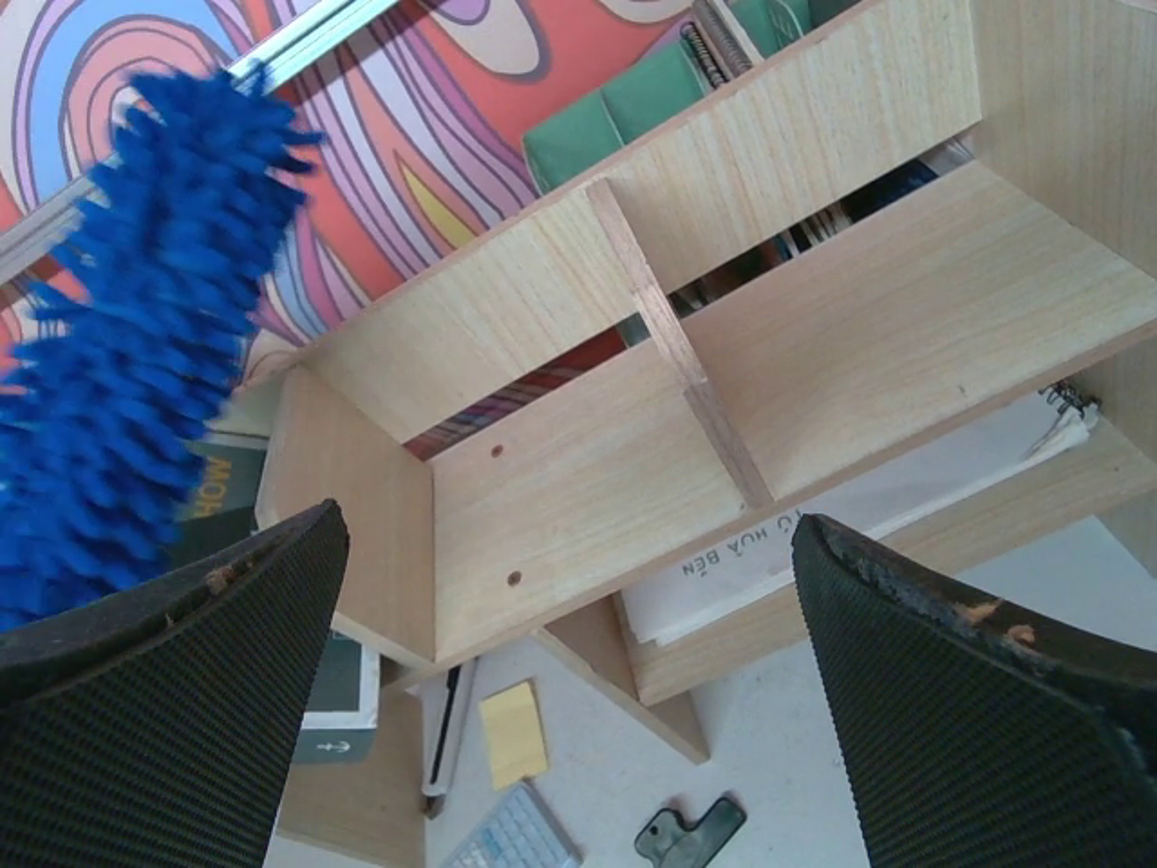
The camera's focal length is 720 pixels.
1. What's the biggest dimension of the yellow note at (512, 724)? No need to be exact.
roughly 74 mm
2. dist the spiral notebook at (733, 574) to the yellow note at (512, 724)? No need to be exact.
roughly 274 mm
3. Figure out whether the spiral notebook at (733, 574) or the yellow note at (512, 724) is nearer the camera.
the spiral notebook
